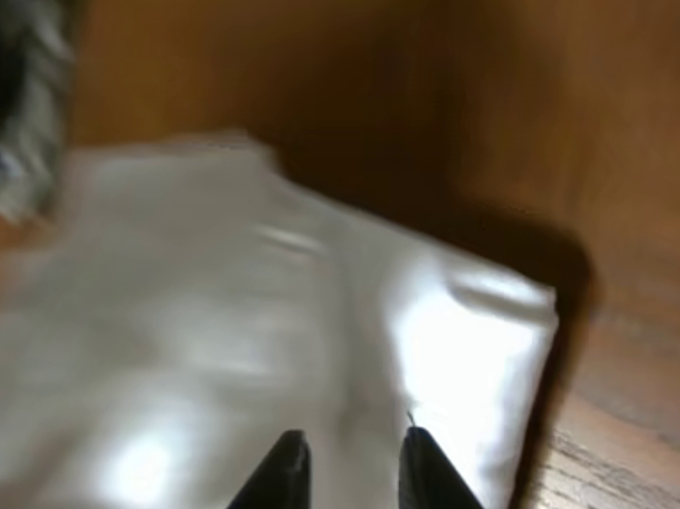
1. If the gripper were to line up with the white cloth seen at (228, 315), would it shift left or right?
Left.
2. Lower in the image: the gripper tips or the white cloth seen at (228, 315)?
The gripper tips.
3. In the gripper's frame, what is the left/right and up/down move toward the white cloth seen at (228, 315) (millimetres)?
43 mm to the left, 26 mm down.
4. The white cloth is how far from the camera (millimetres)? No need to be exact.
About 195 mm.
